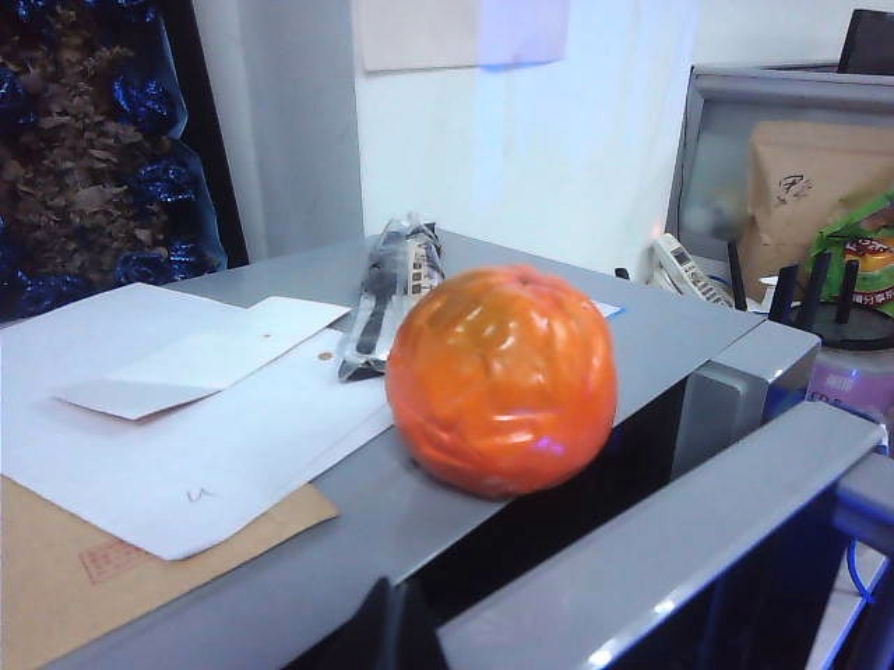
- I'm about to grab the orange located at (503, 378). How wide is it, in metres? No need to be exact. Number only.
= 0.07
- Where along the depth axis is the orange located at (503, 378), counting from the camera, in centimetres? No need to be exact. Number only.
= 18
